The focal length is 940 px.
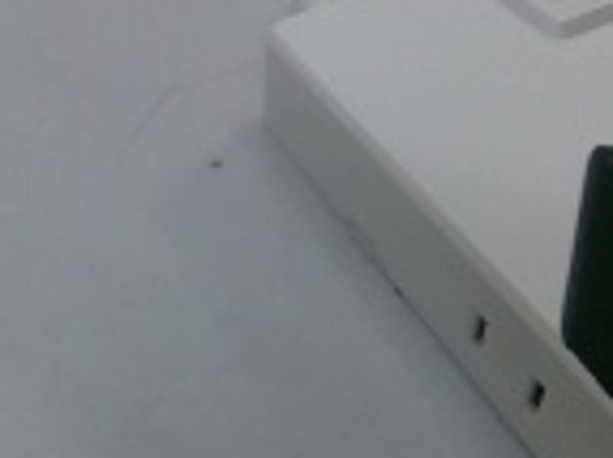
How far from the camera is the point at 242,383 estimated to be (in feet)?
0.516

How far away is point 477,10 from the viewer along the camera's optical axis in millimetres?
185

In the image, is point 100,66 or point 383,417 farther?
point 100,66

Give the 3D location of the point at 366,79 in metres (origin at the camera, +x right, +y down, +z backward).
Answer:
(0.010, -0.027, -0.171)

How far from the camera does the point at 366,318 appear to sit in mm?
167

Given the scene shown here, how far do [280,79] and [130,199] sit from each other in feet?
0.124

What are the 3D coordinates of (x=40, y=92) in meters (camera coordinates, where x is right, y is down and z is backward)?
(-0.061, -0.031, -0.206)

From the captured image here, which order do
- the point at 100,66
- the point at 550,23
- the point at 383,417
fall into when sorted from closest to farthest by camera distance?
the point at 383,417, the point at 550,23, the point at 100,66

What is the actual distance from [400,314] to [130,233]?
52mm

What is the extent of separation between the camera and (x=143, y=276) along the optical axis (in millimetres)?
171

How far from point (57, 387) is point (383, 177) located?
0.212 ft

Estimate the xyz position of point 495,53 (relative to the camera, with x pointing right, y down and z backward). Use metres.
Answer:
(0.033, -0.032, -0.176)

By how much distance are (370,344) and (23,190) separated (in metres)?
0.075

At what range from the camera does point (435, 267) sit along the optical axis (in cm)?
15.6

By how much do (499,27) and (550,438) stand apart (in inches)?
2.98

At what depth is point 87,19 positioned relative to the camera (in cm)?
22.4

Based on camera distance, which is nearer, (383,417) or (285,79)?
(383,417)

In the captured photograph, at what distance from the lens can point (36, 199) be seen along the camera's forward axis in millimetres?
184

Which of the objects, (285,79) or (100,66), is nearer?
(285,79)

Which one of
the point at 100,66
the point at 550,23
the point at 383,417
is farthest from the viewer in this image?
the point at 100,66

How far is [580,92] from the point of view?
0.168 m

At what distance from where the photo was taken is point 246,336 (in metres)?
0.164

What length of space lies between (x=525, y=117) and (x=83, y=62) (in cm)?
10.2
